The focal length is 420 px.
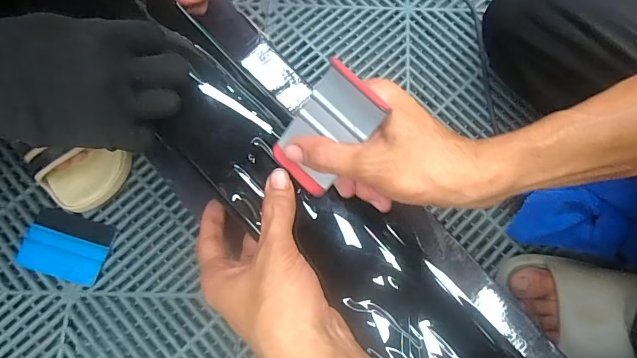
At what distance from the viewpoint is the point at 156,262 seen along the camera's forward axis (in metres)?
0.54

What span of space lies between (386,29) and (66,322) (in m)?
0.54

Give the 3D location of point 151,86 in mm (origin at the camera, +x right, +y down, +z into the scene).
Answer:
(-108, -62, 295)

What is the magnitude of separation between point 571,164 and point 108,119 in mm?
301

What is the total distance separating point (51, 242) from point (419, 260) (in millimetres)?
445

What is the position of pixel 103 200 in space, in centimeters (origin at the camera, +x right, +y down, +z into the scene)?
(-25.5, 2.5, 54.9)

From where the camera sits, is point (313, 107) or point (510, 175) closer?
point (510, 175)

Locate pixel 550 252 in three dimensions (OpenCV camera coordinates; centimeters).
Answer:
(28.2, 8.9, 47.0)

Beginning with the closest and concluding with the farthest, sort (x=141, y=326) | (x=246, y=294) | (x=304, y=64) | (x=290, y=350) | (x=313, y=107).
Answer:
1. (x=290, y=350)
2. (x=246, y=294)
3. (x=313, y=107)
4. (x=141, y=326)
5. (x=304, y=64)

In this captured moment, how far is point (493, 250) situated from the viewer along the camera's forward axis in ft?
1.60

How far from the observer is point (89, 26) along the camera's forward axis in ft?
0.91

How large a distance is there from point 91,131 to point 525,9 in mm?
412

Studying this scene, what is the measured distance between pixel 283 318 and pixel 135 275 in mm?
353

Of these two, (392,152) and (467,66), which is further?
(467,66)

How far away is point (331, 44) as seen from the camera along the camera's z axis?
0.58 m

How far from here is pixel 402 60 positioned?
1.839 ft

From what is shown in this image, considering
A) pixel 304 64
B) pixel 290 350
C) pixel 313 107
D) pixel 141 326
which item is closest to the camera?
pixel 290 350

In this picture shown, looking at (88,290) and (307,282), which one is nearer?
(307,282)

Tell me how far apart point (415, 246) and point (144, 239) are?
351mm

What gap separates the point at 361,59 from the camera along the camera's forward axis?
1.872 ft

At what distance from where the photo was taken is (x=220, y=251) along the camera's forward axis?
1.038ft

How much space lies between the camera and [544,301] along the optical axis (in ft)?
1.41

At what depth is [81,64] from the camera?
0.27m
